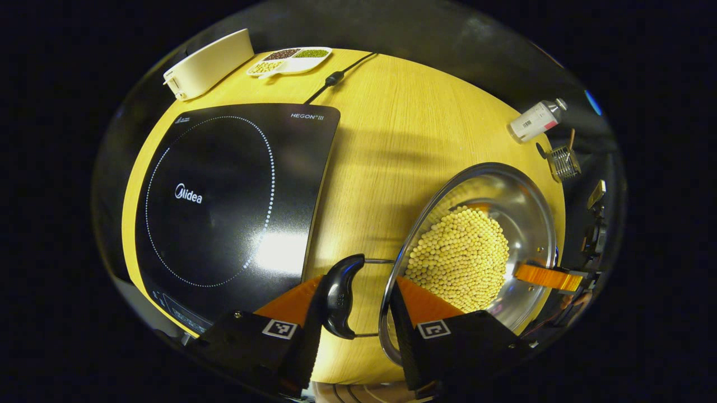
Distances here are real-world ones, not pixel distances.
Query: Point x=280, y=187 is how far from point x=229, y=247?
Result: 8.9 cm
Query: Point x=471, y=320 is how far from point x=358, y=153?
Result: 23.3 cm
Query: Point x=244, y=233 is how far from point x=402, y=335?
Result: 16.3 cm
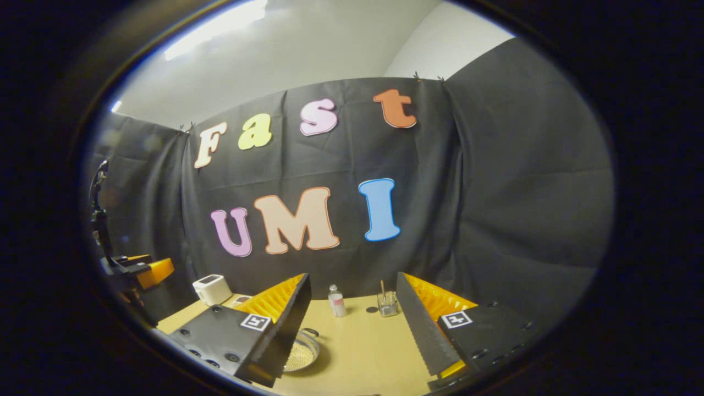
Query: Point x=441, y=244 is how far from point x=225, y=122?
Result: 150.9 cm
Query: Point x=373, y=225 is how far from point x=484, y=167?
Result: 60.1 cm
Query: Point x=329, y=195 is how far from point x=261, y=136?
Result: 51.9 cm
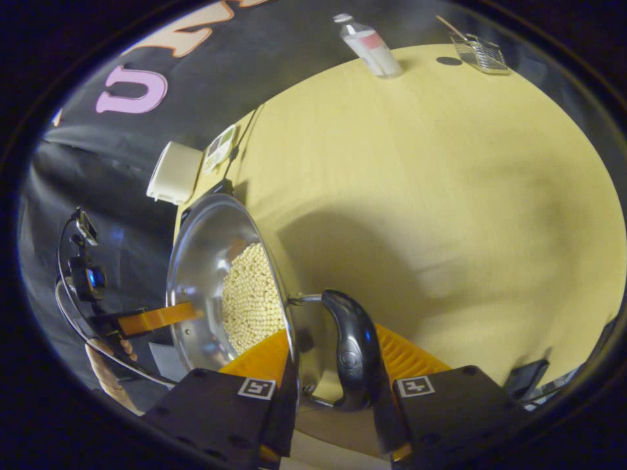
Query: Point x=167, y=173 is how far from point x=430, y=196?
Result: 76.7 cm
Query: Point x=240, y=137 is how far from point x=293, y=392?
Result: 65.5 cm
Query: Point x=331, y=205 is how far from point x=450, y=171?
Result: 17.2 cm
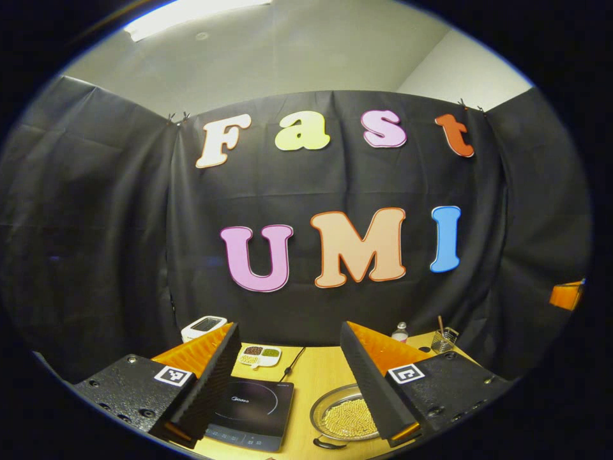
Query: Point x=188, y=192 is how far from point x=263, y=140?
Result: 45.3 cm
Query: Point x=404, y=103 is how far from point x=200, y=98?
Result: 108.7 cm
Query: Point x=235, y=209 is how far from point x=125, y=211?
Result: 52.2 cm
